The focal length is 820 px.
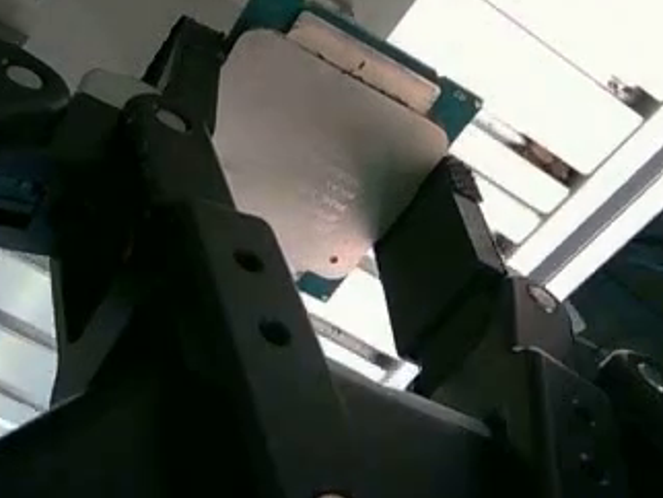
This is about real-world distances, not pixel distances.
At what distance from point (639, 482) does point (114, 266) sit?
7.2 centimetres

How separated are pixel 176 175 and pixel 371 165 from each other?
5.7cm

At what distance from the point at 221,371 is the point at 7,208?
0.145 ft

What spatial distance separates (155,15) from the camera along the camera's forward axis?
0.28 m

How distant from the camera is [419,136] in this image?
0.15 m

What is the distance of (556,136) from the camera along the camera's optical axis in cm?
32.0

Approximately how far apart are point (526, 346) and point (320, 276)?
5.9 centimetres

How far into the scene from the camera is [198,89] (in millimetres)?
126

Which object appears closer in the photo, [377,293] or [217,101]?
[217,101]

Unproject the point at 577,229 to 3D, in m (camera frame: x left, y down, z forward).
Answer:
(-0.100, -0.009, 0.344)

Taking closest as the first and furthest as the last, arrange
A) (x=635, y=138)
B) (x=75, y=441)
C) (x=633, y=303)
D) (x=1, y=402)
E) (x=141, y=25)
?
1. (x=75, y=441)
2. (x=141, y=25)
3. (x=635, y=138)
4. (x=1, y=402)
5. (x=633, y=303)

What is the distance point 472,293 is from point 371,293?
0.23m

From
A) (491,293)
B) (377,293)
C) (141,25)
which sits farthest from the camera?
(377,293)

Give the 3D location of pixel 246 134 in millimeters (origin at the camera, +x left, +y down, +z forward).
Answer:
(15, -20, 143)

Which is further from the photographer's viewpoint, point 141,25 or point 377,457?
point 141,25

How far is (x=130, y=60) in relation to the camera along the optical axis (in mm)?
285

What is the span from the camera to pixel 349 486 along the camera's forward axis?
0.226ft

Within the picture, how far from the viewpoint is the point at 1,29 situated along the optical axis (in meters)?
0.27

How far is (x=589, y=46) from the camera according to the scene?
29.9 centimetres

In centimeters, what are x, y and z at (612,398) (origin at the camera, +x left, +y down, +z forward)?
(-3.7, 2.0, 11.5)

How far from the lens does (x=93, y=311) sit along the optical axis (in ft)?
0.33

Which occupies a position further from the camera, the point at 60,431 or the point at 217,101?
the point at 217,101
